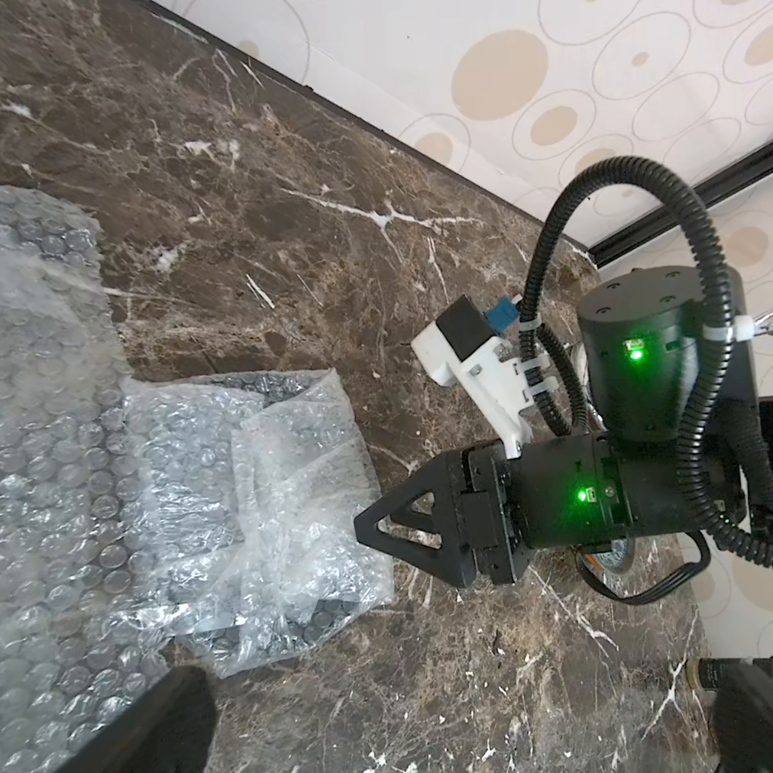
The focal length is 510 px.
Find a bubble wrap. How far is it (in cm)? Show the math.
Pixel: (260, 570)
Edge pixels: (135, 529), (352, 519)
Apparent size = sqrt((352 - 135)**2 + (529 - 519)**2) = 217 px
Physical size ~ 11.3 cm
Depth = focal length * physical size / apparent size = 510 * 11.3 / 217 = 26.6 cm
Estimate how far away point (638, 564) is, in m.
0.652
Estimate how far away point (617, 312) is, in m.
0.224
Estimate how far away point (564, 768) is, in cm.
43.7
